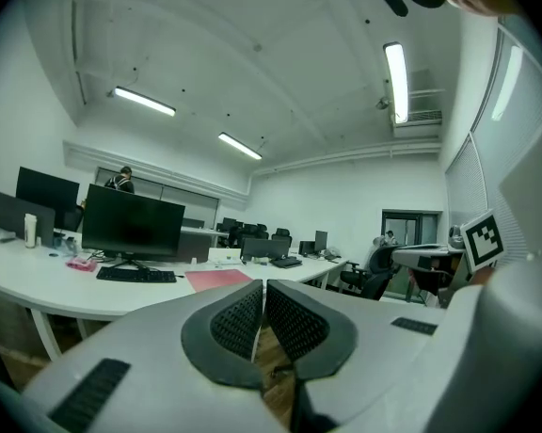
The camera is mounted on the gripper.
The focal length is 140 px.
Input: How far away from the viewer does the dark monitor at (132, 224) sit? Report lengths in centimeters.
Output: 61.9cm
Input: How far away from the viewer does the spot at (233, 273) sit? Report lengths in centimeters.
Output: 105.1cm
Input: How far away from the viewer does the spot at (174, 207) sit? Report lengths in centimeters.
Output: 81.4cm
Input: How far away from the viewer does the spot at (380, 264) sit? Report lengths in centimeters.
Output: 68.6cm
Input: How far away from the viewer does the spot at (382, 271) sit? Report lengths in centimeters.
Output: 60.0cm
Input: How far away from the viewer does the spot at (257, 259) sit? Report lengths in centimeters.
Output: 145.3cm
